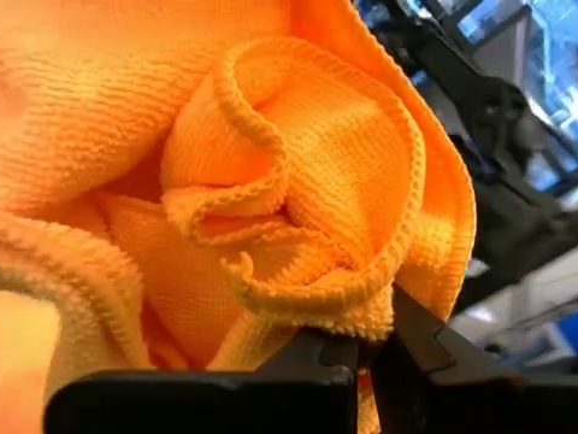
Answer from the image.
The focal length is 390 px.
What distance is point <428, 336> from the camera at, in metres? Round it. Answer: 0.07 m.
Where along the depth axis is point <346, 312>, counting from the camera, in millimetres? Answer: 73 mm.
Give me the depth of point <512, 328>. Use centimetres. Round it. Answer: 331 cm.
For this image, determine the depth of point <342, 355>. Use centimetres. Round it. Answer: 6 cm.
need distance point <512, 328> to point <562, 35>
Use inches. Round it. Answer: 95 in.
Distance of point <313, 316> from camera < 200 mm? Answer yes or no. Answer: Yes.
